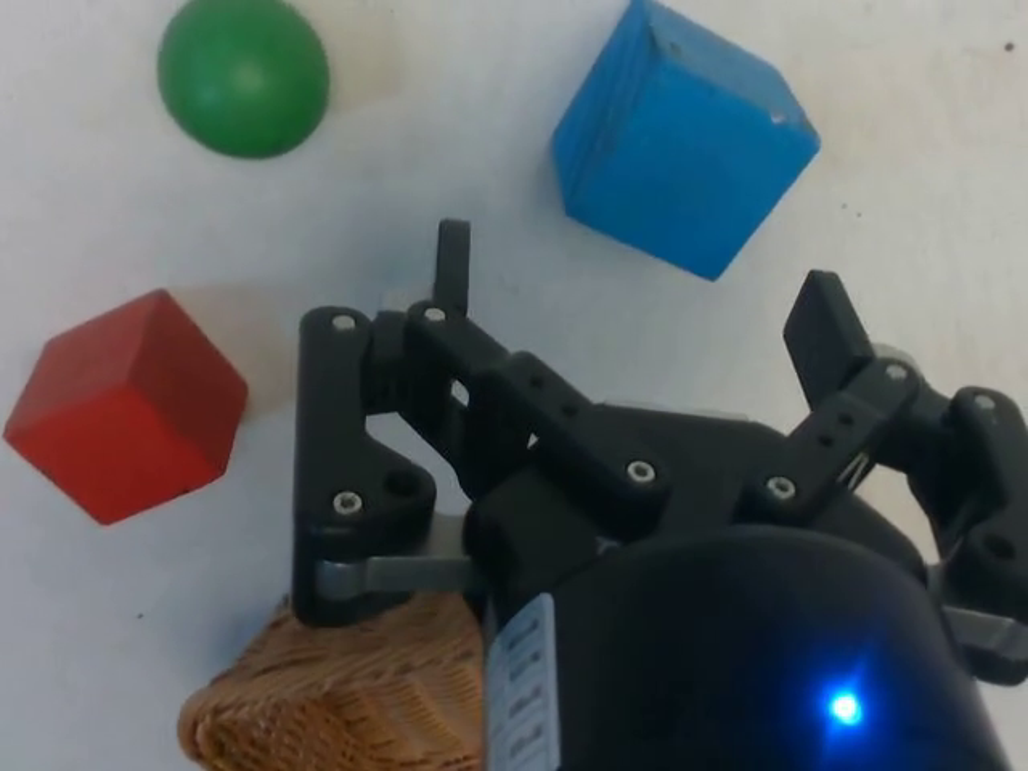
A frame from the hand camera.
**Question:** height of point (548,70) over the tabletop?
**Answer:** approximately 0.0 inches

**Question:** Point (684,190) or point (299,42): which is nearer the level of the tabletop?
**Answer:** point (299,42)

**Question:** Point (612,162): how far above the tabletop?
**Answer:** approximately 2.1 inches

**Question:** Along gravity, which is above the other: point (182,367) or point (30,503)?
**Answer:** point (182,367)

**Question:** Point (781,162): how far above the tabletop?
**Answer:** approximately 2.1 inches

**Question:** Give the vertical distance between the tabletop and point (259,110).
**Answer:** approximately 1.7 inches

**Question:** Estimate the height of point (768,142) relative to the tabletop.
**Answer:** approximately 2.1 inches

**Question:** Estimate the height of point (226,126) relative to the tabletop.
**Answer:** approximately 1.7 inches

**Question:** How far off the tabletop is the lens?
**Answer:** approximately 11.1 inches

